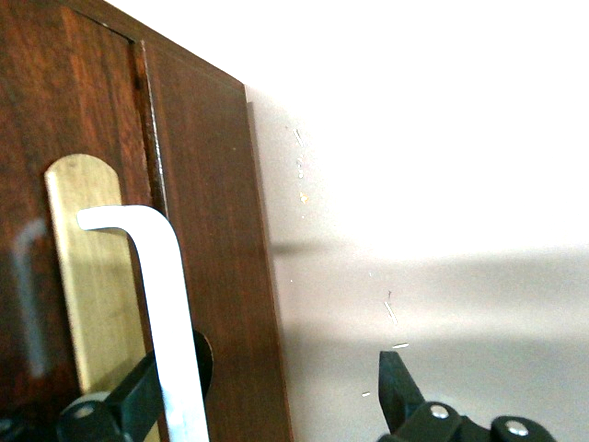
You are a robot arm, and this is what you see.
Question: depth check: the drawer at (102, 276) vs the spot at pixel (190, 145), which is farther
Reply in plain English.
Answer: The spot at pixel (190, 145), it's more distant.

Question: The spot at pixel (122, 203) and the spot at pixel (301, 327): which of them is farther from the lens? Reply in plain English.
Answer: It would be the spot at pixel (301, 327).

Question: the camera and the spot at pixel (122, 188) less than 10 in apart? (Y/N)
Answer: Y

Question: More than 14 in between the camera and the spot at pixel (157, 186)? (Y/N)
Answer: N

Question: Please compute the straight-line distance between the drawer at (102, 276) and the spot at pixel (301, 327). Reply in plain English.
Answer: It's about 6.7 in.

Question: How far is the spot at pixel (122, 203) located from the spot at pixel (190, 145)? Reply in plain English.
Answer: 2.3 in

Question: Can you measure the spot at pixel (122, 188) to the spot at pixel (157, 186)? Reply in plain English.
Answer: It's about 0.8 in.

